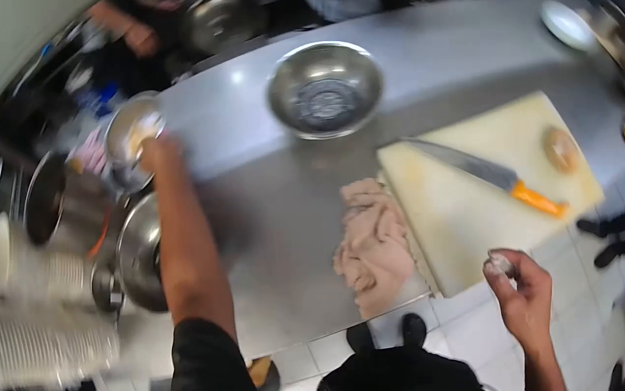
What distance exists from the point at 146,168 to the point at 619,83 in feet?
4.365

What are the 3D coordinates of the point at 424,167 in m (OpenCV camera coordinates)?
(0.204, -0.051, 0.521)

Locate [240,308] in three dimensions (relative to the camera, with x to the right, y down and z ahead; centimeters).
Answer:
(-13.8, 20.7, 51.9)

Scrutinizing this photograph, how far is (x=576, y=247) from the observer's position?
113.8 centimetres

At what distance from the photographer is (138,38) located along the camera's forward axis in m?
0.830

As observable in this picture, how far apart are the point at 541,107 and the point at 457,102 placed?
211 mm

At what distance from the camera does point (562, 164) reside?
444mm

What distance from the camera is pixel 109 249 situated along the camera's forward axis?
483mm

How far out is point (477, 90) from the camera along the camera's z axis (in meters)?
0.603

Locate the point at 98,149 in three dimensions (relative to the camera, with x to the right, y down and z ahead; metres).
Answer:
(-0.632, -0.119, 0.704)

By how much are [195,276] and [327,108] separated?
0.426 metres

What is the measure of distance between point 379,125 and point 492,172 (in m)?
0.287

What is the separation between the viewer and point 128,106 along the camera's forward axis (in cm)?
57.6

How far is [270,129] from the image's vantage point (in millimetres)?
673

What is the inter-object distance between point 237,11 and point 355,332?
1521 millimetres

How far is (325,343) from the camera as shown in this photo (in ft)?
4.093

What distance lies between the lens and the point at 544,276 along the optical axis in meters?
0.261
